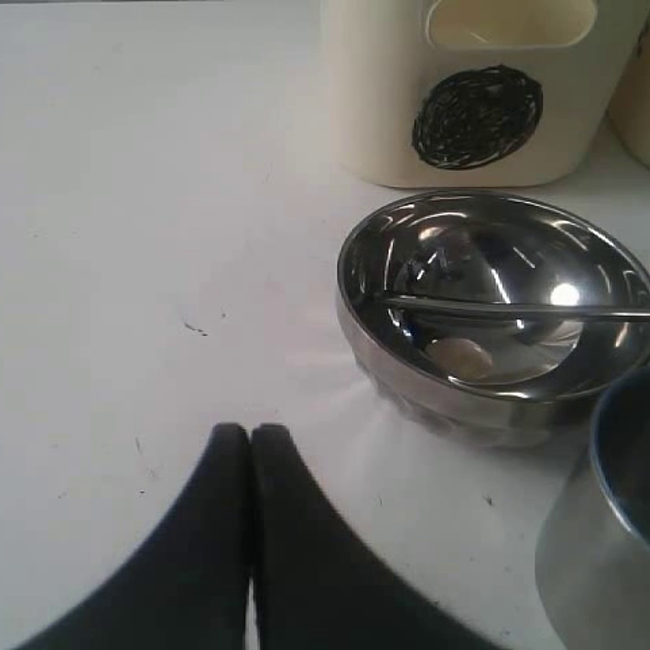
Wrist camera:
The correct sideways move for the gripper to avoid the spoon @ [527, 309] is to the left.
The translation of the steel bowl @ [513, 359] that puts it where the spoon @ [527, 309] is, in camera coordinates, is 0.2 inches to the right, 0.8 inches up and 0.1 inches back.
